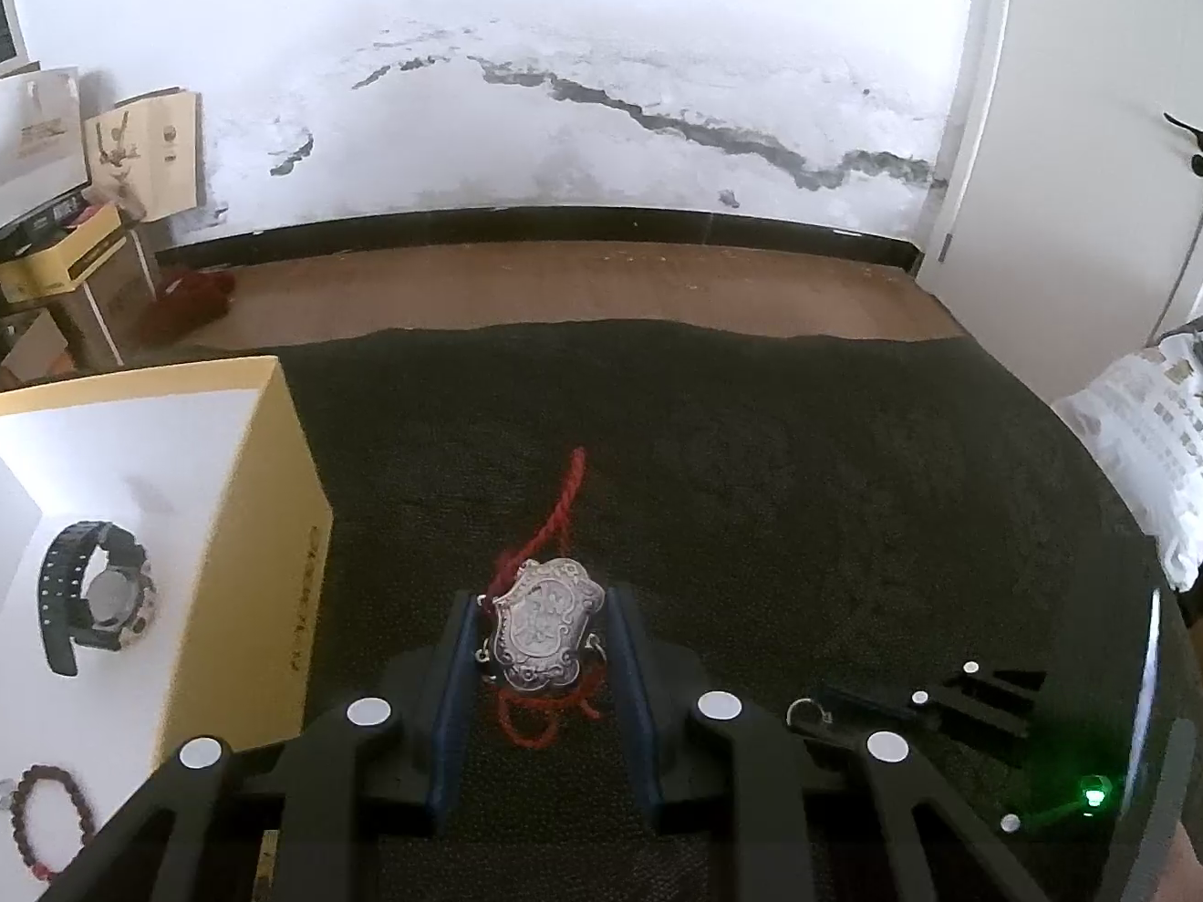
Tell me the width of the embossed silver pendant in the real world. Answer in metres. 0.020
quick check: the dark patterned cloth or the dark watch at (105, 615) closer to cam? dark watch
